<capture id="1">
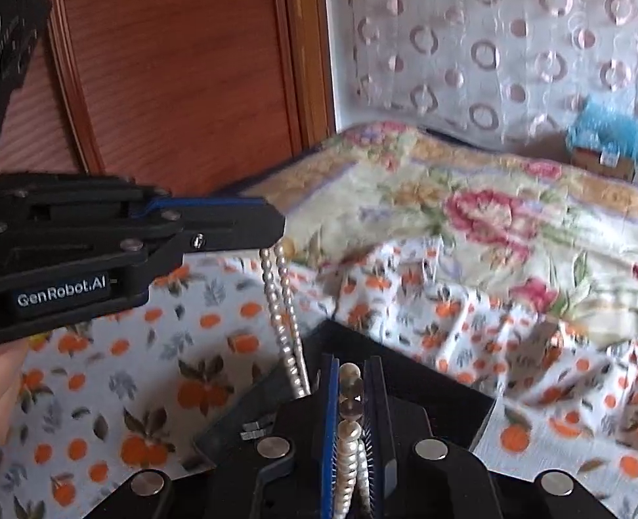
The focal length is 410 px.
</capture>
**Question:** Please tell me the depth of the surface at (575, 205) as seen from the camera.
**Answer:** 0.956 m

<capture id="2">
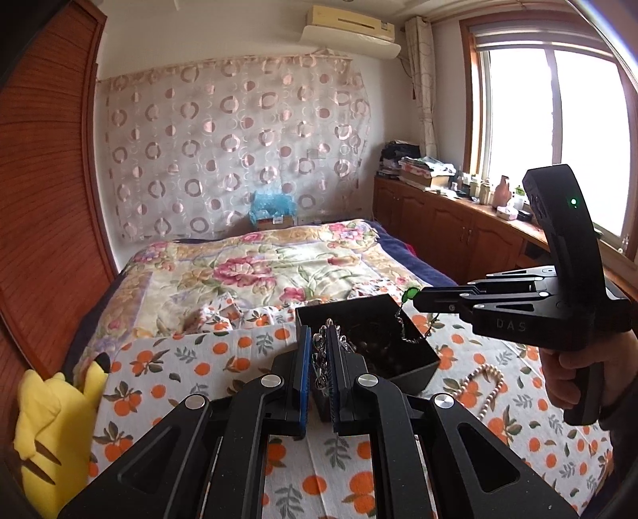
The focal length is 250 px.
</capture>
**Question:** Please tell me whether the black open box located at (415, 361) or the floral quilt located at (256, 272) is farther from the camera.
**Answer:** the floral quilt

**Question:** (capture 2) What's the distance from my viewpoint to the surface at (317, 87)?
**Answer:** 1.614 m

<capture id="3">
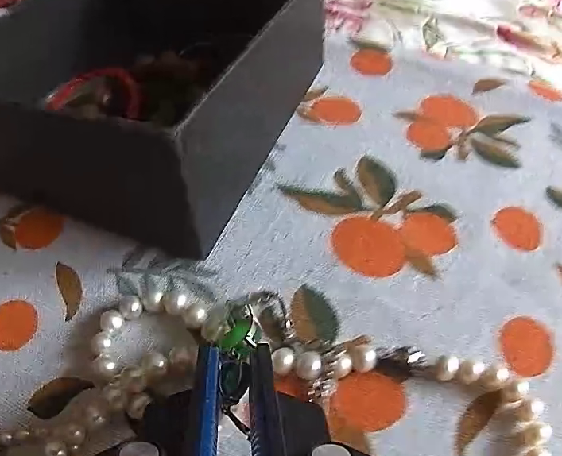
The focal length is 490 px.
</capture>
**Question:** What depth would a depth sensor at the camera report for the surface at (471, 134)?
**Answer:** 0.201 m

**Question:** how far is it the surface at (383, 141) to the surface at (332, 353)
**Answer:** 0.098 m

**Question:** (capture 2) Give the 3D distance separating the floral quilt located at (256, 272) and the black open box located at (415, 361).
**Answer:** 0.880 m

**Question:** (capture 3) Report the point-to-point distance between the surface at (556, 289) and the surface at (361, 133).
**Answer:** 0.100 m

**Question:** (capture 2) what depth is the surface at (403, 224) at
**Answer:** 1.938 m

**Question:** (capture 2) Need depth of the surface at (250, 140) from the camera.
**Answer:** 1.700 m

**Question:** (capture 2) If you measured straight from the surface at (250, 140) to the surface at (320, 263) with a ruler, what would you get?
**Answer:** 1.279 m

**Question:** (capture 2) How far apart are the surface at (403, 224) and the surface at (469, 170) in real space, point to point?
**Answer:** 0.744 m

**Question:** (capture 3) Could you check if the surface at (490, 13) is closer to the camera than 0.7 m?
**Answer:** no

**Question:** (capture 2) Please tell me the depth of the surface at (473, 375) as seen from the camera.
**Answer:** 0.253 m

